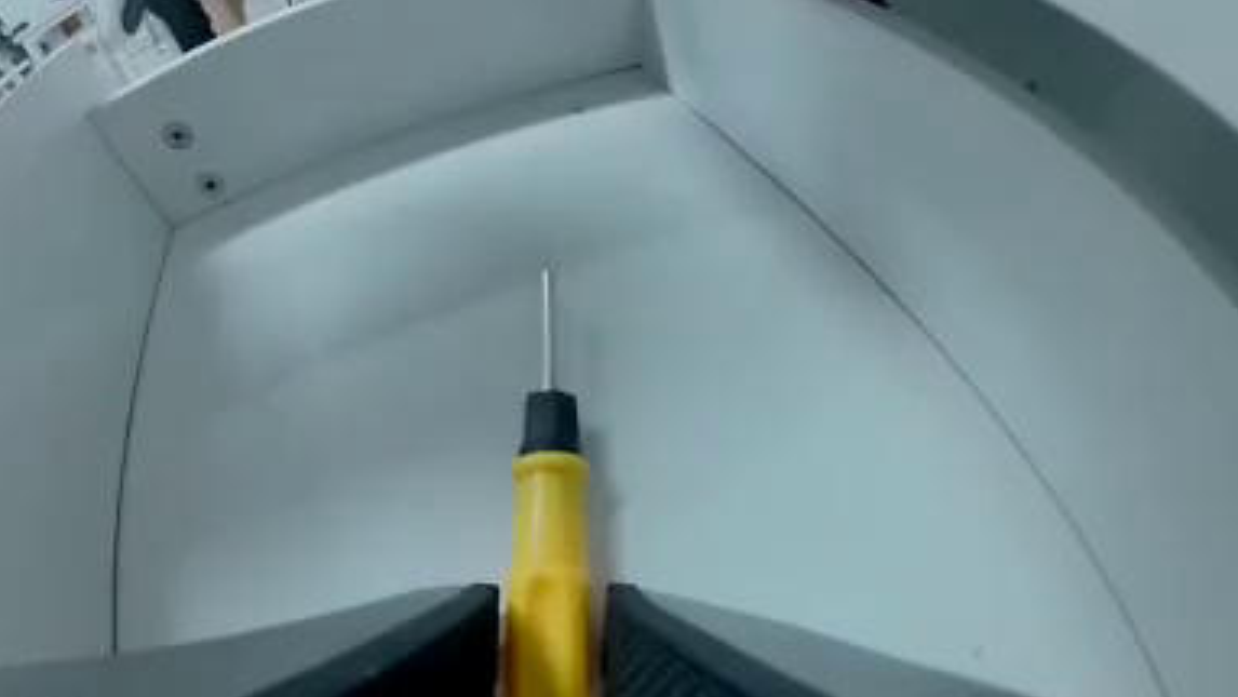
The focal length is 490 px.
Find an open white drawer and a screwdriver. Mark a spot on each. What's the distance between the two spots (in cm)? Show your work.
Open white drawer: pixel (387, 79), depth: about 22.7 cm
Screwdriver: pixel (552, 504), depth: about 11.7 cm
Offset across the image: about 20.2 cm
Depth offset = 22.7 - 11.7 = 11.0 cm
Straight-line distance = sqrt(offset across the image^2 + depth offset^2) = sqrt(20.2^2 + 11.0^2) = 23.0 cm
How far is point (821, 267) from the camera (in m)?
0.167
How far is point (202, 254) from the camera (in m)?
0.221
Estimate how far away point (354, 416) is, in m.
0.156
